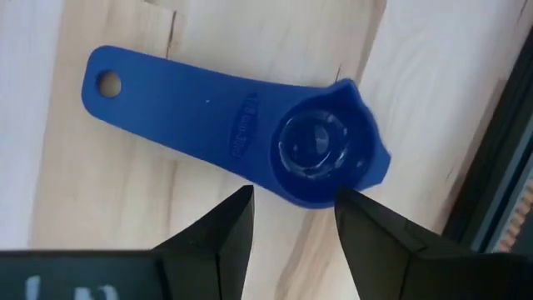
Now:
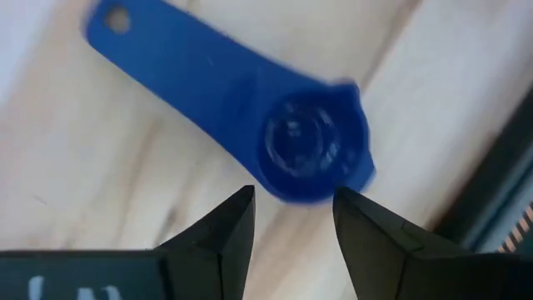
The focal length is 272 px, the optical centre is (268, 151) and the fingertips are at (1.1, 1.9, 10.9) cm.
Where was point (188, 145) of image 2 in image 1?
[206, 178]
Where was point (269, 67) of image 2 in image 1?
[264, 87]
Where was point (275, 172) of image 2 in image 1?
[292, 181]
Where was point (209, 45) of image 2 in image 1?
[200, 85]
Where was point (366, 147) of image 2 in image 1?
[378, 139]
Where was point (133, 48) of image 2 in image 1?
[132, 108]
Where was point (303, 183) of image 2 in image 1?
[321, 186]
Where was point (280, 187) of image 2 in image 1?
[299, 194]
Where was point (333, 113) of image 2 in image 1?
[338, 114]
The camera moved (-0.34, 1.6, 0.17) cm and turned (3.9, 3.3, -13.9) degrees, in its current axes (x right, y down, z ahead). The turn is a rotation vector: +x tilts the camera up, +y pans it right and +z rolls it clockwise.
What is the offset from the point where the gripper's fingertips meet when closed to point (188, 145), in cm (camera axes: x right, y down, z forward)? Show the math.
Same point in image 1: (206, 178)
Lens distortion: small
With the camera's turn undone = (206, 178) rotated by (-3.9, -3.3, 13.9) degrees = (182, 179)
Shift in y = 179 - 145 = 34 px
Pixels from centre = 179 - 151 = 28 px
Depth = (focal length * move down - pixels from centre * move ahead) / shift = (272 * 1.6 - 28 * 0.17) / 34 = (435.2 - 4.76) / 34 = 430.44 / 34 = 12.7 cm
Right of the camera = (x - centre x) * depth / focal length = (188 - 268) * 12.7 / 272 = -3.7 cm
Down from the camera = (y - centre y) * depth / focal length = (145 - 151) * 12.7 / 272 = -0.3 cm
From the fingertips = (right, down, depth) - fingertips = (-3.7, -0.3, 12.7) - (1.1, 1.9, 10.9) = (-4.8, -2.2, 1.8) cm
Between the fingers? no
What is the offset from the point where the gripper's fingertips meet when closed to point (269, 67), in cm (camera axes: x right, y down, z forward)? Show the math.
Same point in image 1: (264, 87)
Lens distortion: small
With the camera's turn undone = (264, 87) rotated by (-3.9, -3.3, 13.9) degrees = (262, 105)
Shift in y = 105 - 67 = 38 px
Pixels from centre = 105 - 151 = -46 px
Depth = (focal length * move down - pixels from centre * move ahead) / shift = (272 * 1.6 - (-46) * 0.17) / 38 = (435.2 - (-7.82)) / 38 = 443.02 / 38 = 11.7 cm
Right of the camera = (x - centre x) * depth / focal length = (269 - 268) * 11.7 / 272 = 0.0 cm
Down from the camera = (y - centre y) * depth / focal length = (67 - 151) * 11.7 / 272 = -3.6 cm
From the fingertips = (right, down, depth) - fingertips = (0.0, -3.6, 11.7) - (1.1, 1.9, 10.9) = (-1.1, -5.5, 0.8) cm
Between the fingers? no
